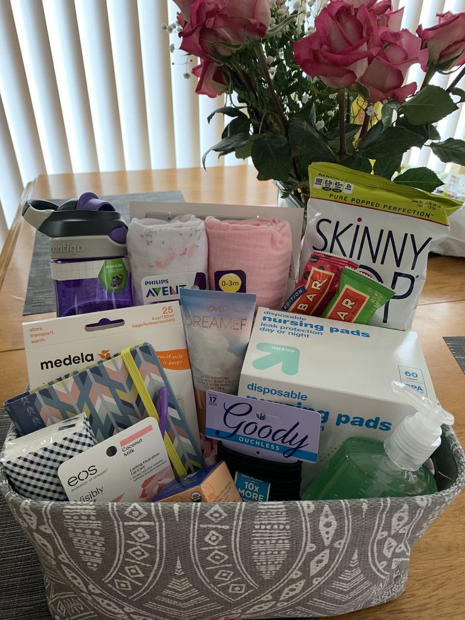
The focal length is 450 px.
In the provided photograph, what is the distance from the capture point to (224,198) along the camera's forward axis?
122cm

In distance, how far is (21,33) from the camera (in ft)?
5.22

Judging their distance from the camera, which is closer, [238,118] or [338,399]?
[338,399]

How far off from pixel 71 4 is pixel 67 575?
5.87ft

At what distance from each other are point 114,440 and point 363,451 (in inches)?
8.8

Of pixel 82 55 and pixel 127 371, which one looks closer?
pixel 127 371

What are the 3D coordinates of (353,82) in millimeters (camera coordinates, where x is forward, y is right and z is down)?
(409, 109, -205)

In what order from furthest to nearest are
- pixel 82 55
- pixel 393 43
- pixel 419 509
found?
pixel 82 55 → pixel 393 43 → pixel 419 509

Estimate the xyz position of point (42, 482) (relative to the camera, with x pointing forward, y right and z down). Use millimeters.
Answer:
(368, -154, 140)

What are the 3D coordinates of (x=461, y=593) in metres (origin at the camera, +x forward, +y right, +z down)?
(0.42, 0.21, 0.26)

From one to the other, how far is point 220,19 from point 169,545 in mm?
446

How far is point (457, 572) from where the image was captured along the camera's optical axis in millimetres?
433

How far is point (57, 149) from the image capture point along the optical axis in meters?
1.79

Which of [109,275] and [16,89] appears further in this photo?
[16,89]

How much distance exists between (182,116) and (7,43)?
0.65 meters

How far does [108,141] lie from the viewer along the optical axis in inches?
71.7

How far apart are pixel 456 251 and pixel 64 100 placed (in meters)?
1.51

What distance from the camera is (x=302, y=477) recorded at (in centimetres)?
47

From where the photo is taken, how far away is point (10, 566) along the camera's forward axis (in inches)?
18.1

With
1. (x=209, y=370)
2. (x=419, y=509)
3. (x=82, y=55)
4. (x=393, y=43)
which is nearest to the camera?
(x=419, y=509)

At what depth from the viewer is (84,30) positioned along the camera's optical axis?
163 cm

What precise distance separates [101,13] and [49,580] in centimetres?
179

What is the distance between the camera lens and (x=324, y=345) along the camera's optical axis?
472 mm
